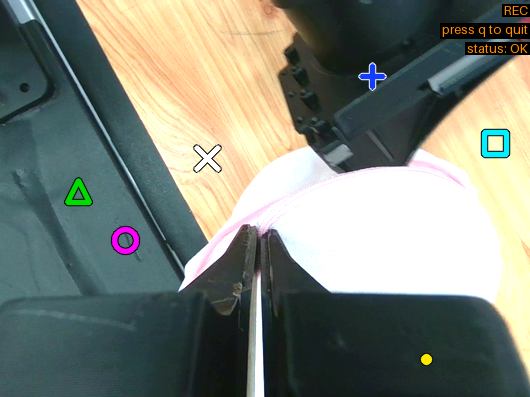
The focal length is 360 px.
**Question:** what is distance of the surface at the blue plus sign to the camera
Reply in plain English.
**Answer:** It's 4.9 inches away.

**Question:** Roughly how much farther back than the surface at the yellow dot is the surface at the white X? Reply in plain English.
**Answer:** Something like 8.5 inches.

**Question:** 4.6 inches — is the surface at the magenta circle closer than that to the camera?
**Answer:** No

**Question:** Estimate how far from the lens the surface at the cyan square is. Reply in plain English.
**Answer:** The depth is 10.2 inches.

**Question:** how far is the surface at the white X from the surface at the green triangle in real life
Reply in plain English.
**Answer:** The distance is about 3.5 inches.

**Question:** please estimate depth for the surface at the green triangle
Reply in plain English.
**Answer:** Close to 9.3 inches.

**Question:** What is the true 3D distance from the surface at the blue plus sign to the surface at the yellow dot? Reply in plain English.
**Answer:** 4.5 inches

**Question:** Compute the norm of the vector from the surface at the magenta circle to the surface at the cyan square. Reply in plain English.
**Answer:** Roughly 10.7 inches in a straight line.

